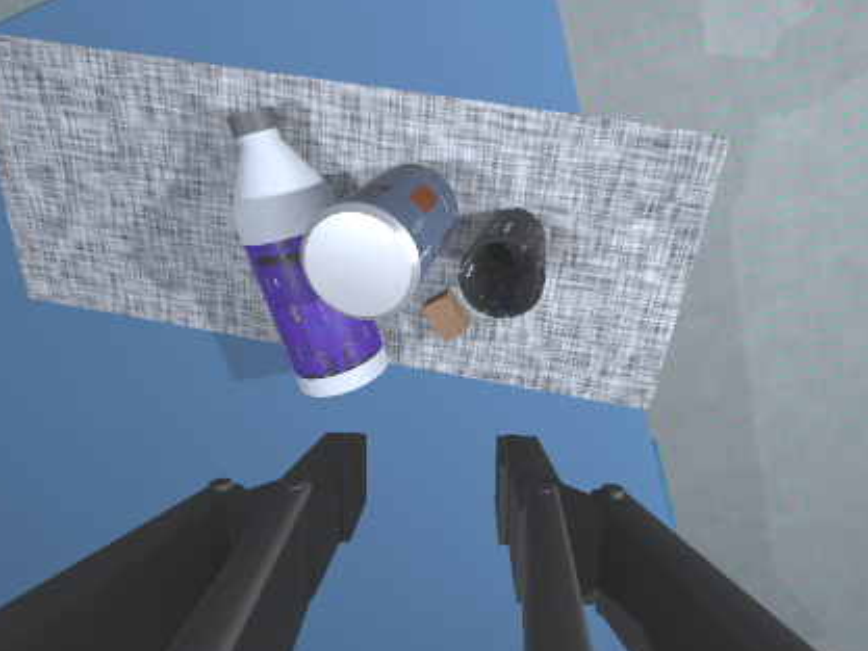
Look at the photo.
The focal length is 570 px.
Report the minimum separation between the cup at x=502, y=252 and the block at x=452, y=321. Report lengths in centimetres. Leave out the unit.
4

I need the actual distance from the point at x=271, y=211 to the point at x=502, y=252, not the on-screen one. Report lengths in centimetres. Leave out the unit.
16

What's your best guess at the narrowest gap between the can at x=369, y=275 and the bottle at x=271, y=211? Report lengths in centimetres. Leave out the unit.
1

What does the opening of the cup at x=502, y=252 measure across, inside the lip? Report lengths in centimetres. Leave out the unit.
5

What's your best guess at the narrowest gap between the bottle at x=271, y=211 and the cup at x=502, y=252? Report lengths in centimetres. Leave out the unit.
8

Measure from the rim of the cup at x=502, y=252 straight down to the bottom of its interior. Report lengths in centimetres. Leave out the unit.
8

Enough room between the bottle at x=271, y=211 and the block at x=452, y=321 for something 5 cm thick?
no

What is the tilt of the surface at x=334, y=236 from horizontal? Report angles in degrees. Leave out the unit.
0

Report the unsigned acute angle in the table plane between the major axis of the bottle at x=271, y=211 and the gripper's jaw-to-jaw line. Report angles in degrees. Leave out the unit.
75

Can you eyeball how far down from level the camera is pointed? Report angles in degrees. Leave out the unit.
61

